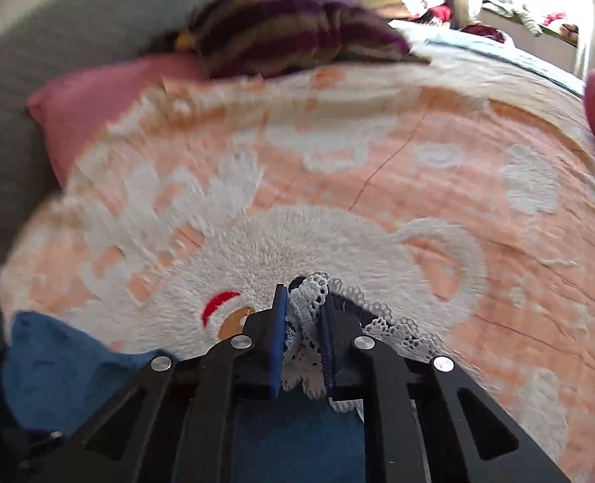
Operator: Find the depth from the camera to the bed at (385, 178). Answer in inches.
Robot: 10.5 in.
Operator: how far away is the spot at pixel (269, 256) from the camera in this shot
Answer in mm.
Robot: 237 mm.
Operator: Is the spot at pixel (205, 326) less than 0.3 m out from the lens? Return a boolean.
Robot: True
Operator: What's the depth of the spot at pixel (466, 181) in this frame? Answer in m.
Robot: 0.245 m.
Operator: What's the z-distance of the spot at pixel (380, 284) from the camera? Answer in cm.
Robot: 20.1 cm.
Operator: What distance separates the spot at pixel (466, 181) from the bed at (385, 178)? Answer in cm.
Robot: 9.9 cm.
